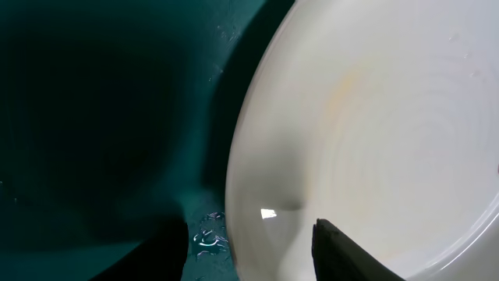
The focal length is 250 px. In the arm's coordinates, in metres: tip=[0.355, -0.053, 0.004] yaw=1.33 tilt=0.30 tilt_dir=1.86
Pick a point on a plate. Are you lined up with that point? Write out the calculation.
Plate: pixel (364, 151)
Spot straight below the gripper: (243, 219)
Error right in the image ≈ 0.056 m
Error up in the image ≈ 0.024 m
Image right, in the arm's axes = (cos(yaw), sin(yaw)) = (cos(1.33), sin(1.33)) = (0.238, 0.971)
Image up, in the arm's axes = (-sin(yaw), cos(yaw)) = (-0.971, 0.238)
Move = error right × image right + error up × image up = 0.056 × (0.238, 0.971) + 0.024 × (-0.971, 0.238) = (-0.010, 0.060) m
Goal = tip + move = (0.355, -0.053) + (-0.010, 0.060) = (0.345, 0.007) m
Distance to move = √((-0.010)² + 0.060²) = 0.061 m
Lined up (within 0.02 m)? 0.061 ≥ 0.02, so no
